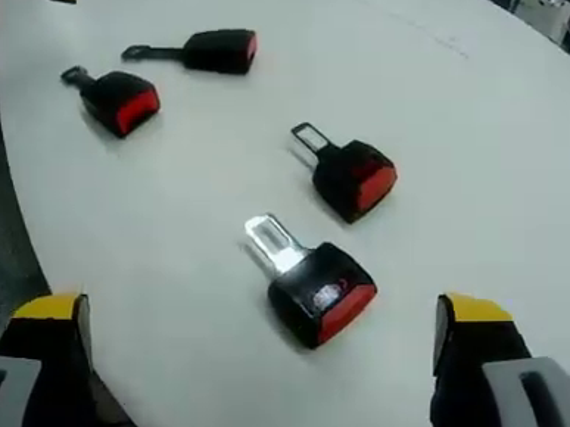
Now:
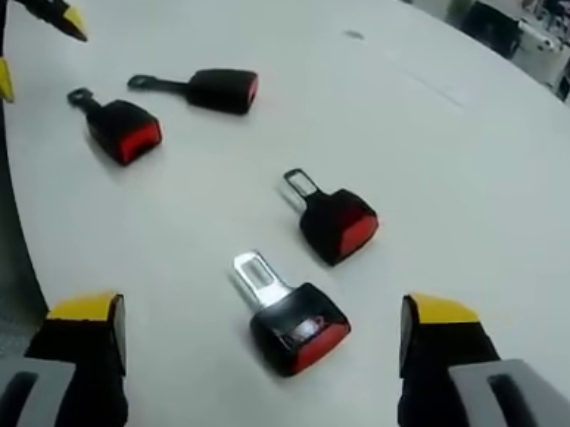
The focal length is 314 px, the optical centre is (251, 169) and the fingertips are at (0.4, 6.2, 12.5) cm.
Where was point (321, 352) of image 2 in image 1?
[347, 318]
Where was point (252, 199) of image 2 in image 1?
[260, 159]
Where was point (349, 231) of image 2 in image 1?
[366, 185]
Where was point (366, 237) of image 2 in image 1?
[384, 190]
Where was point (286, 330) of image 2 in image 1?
[307, 296]
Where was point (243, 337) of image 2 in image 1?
[262, 308]
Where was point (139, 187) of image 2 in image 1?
[139, 158]
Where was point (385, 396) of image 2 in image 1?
[415, 362]
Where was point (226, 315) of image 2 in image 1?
[241, 285]
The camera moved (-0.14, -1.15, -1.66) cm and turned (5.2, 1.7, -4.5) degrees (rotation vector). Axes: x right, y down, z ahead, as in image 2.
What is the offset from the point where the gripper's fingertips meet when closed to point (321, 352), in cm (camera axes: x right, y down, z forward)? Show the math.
In image 1: (347, 318)
Lens distortion: too large to triangulate
Estimated depth ≈ 17.0 cm
Right of the camera ≈ 4.4 cm
Down from the camera ≈ 11.6 cm
From the fingertips = (right, down, depth) - fingertips = (4.4, 11.6, 17.0) - (0.4, 6.2, 12.5) = (4.0, 5.4, 4.5) cm
Between the fingers? no
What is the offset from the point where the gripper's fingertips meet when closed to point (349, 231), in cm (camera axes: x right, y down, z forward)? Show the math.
In image 1: (366, 185)
Lens distortion: too large to triangulate
Estimated depth ≈ 23.0 cm
Right of the camera ≈ 7.5 cm
Down from the camera ≈ 4.8 cm
From the fingertips = (right, down, depth) - fingertips = (7.5, 4.8, 23.0) - (0.4, 6.2, 12.5) = (7.1, -1.4, 10.5) cm
Between the fingers? no
